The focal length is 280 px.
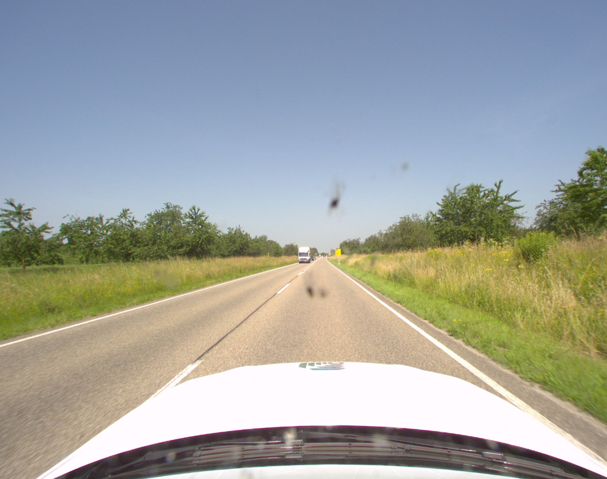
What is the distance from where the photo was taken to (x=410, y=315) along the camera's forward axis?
6.84 meters

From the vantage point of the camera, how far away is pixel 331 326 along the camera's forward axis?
6.01 metres

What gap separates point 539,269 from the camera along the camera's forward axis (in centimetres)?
727

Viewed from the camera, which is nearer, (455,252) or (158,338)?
(158,338)

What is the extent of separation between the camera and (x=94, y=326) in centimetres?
650

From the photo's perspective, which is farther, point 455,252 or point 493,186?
point 493,186

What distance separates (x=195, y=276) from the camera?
61.5 ft

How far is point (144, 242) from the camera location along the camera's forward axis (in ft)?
122

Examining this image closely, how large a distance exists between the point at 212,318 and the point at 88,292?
6.77 meters

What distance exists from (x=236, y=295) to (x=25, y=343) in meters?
6.45

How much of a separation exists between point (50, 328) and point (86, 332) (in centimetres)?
131

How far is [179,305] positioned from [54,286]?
565cm

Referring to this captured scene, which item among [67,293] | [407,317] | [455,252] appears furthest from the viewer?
[455,252]

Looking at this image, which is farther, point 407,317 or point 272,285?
point 272,285

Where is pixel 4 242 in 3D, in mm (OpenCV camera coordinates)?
(-17302, 210, 17105)

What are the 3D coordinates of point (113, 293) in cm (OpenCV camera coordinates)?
(-766, 219, 1152)

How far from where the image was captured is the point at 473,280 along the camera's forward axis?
8.65m

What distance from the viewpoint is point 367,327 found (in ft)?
19.0

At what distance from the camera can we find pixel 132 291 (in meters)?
12.5

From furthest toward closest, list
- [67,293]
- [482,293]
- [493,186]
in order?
[493,186]
[67,293]
[482,293]

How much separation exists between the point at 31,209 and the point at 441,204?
3325 cm

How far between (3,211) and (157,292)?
43.9ft

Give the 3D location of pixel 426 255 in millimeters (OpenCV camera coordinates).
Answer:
(7622, 1003, 16765)
